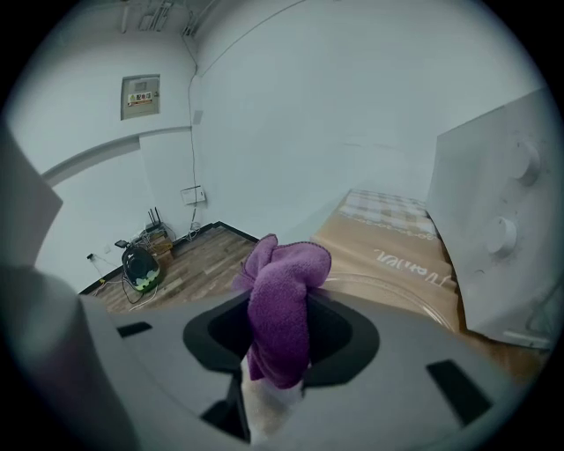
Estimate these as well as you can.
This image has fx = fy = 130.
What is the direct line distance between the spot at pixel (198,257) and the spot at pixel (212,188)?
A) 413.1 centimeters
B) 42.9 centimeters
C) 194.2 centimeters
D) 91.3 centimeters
D
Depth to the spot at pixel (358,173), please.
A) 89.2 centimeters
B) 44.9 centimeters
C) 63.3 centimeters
C
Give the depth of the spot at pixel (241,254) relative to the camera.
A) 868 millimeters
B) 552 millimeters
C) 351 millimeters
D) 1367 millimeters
D
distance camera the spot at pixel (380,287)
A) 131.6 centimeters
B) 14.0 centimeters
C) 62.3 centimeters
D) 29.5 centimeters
B
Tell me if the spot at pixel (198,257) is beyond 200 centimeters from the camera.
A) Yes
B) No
B
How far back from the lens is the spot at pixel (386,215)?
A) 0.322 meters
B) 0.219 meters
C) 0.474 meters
A
